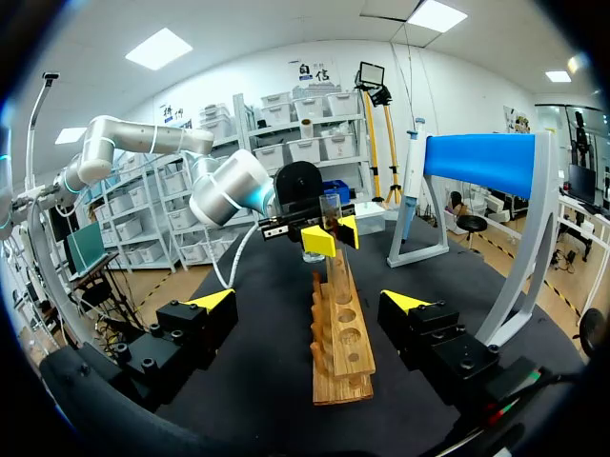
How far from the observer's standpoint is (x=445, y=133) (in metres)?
2.158

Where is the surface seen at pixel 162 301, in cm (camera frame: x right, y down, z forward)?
(-154.4, 82.3, 158.4)

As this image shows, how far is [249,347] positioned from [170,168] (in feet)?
9.125

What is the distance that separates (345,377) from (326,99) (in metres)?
2.068

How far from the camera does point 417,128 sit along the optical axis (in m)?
0.285

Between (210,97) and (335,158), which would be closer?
(335,158)

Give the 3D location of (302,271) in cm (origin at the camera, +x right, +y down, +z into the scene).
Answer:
(-1.5, 11.4, 46.6)

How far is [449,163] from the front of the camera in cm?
23.5

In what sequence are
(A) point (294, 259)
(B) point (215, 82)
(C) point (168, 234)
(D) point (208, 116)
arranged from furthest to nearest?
(C) point (168, 234), (B) point (215, 82), (D) point (208, 116), (A) point (294, 259)

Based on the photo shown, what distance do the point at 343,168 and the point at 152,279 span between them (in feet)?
9.681

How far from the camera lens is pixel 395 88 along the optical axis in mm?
1997

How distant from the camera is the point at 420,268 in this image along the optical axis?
0.378 m

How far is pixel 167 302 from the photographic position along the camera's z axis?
1.566 meters

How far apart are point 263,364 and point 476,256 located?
1.594 ft

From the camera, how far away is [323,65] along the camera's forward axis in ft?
6.295

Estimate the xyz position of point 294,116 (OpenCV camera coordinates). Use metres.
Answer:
(-0.144, -1.099, 1.860)

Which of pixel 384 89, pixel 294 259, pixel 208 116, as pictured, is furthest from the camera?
pixel 208 116

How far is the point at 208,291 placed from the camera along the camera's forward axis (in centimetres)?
42.4

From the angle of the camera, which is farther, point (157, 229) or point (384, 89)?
point (157, 229)

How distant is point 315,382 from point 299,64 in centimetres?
276.8

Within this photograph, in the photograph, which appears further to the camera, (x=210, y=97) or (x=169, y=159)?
(x=210, y=97)

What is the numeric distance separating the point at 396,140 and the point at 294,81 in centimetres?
146.4

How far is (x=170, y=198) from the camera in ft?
6.284
